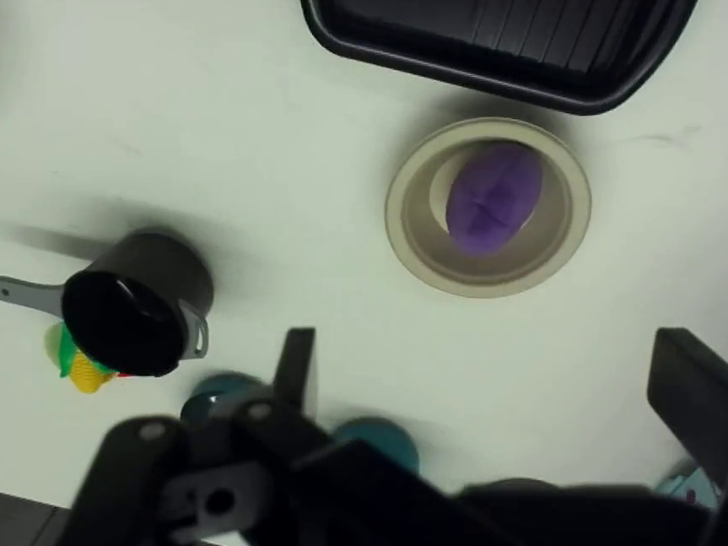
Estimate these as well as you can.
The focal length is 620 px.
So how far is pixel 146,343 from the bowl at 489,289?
32.2 cm
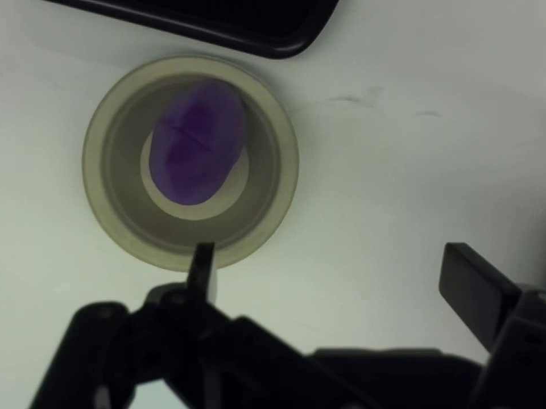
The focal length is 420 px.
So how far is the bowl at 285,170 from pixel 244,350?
23.2 cm
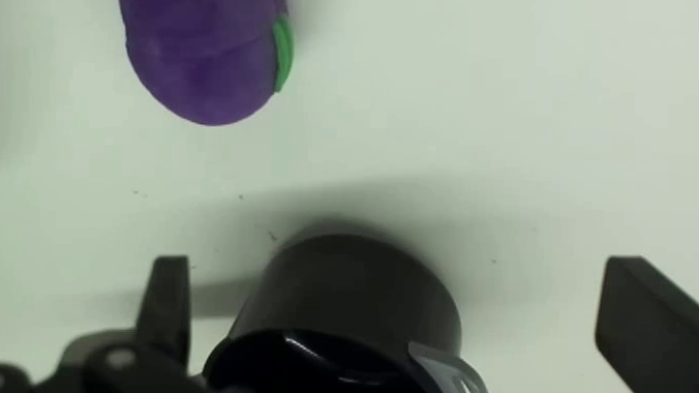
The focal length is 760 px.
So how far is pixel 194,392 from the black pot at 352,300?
23.2 cm
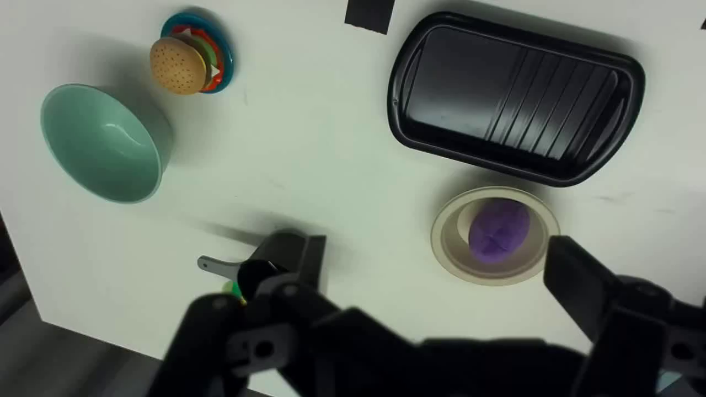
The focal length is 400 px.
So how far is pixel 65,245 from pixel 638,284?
93.9 cm
